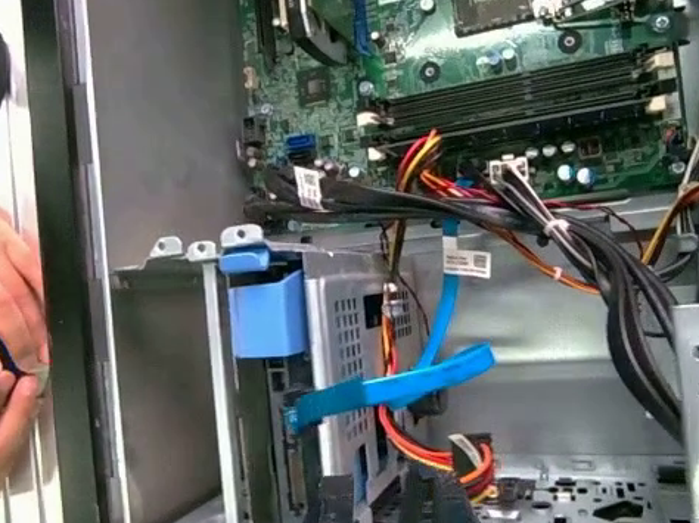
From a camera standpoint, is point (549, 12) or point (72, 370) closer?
point (72, 370)

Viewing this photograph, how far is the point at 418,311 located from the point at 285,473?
132 mm

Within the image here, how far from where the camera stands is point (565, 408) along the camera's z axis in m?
0.319

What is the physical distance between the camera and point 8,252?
0.449 meters

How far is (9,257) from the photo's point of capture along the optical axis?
1.470 feet

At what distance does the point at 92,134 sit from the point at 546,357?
25.1cm

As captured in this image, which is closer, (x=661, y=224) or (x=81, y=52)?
(x=81, y=52)

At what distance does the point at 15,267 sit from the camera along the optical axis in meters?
0.447

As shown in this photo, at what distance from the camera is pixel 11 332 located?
0.421 metres

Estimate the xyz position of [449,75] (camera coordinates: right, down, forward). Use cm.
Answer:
(5.6, -10.4, 32.7)

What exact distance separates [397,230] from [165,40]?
0.520 feet

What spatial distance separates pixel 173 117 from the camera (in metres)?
0.309

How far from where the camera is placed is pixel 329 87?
353 mm

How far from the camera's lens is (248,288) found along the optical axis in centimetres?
21.3

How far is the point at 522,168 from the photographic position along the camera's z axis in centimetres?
28.8

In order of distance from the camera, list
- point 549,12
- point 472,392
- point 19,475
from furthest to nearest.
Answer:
point 19,475, point 472,392, point 549,12

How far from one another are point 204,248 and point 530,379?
20.1cm

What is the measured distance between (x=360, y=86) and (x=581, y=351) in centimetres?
19.5

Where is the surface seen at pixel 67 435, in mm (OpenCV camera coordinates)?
(-108, 67, 223)

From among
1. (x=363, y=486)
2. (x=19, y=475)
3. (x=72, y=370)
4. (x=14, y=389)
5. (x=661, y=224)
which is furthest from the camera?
(x=19, y=475)

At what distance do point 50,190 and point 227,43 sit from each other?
0.592 feet

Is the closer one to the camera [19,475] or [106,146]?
[106,146]

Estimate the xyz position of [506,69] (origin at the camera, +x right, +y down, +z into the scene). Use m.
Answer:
(0.085, -0.103, 0.315)
